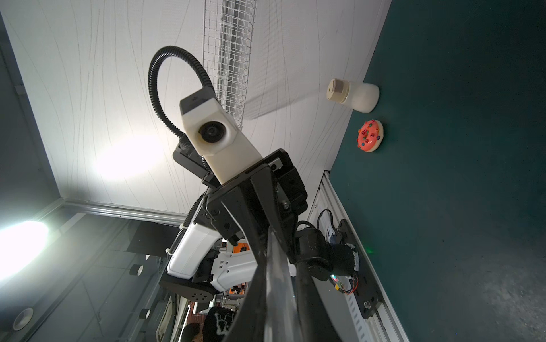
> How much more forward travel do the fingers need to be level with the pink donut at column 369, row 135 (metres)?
0.340
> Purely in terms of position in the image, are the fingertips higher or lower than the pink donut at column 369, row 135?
lower
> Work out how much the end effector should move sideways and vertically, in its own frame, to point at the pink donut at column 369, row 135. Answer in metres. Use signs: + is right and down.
0.192, 0.042
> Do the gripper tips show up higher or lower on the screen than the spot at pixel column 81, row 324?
higher
